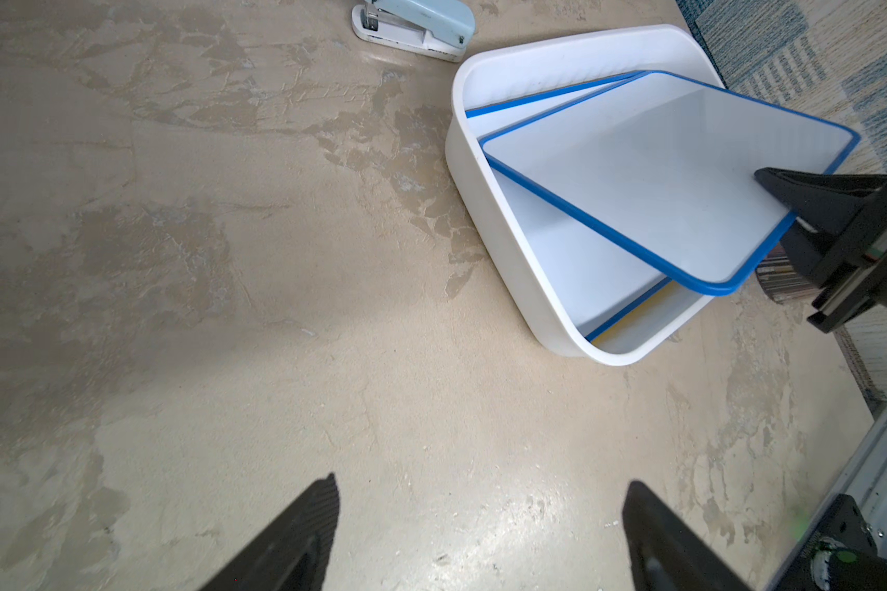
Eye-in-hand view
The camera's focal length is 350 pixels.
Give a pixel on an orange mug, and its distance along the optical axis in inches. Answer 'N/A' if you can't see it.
N/A
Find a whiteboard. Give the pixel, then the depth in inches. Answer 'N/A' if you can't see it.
(x=663, y=178), 10.6in
